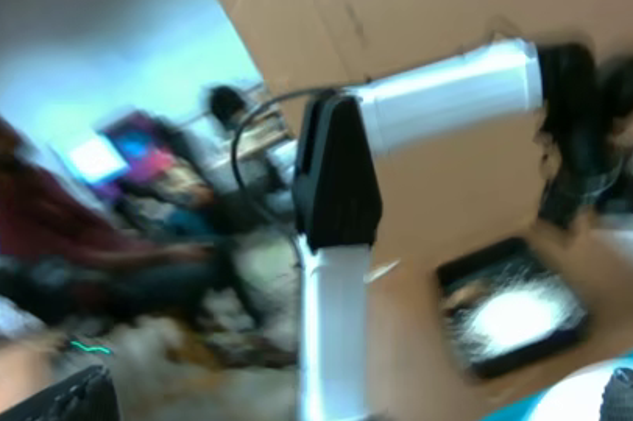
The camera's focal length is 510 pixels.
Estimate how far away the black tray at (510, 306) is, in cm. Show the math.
True size ≈ 19.9 cm
Opposite edges: (446, 330), (563, 282)
Apparent size = √((563 − 446)² + (330 − 282)²) = 126 px
Depth = focal length × true size ÷ apparent size = 510 × 19.9 ÷ 126 = 80.5 cm
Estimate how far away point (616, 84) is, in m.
0.521
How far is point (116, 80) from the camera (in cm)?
336.7
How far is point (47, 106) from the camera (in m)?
3.387
